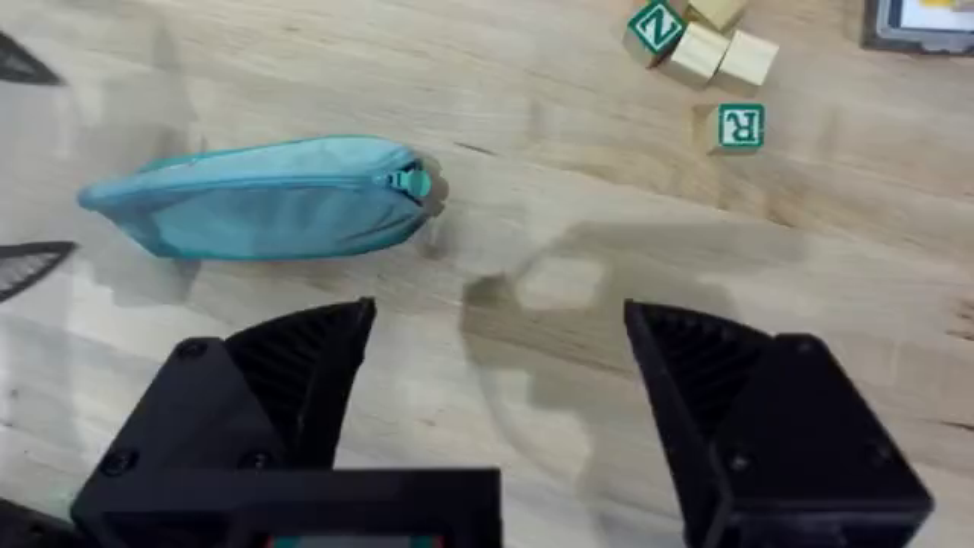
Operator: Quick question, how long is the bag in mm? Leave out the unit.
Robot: 218
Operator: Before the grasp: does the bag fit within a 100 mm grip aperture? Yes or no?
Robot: yes
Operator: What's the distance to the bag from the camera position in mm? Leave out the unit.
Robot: 359
